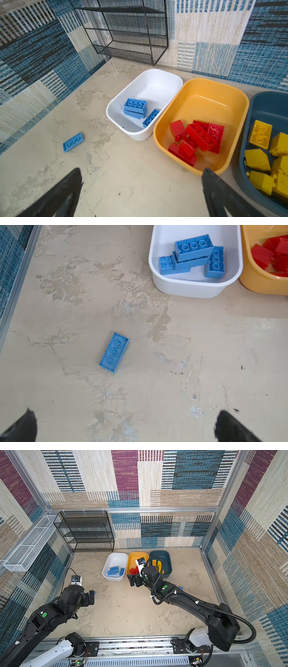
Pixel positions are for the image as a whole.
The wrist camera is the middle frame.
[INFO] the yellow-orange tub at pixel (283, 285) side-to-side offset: right 11 inches
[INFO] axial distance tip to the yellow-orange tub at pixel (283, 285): 9 inches
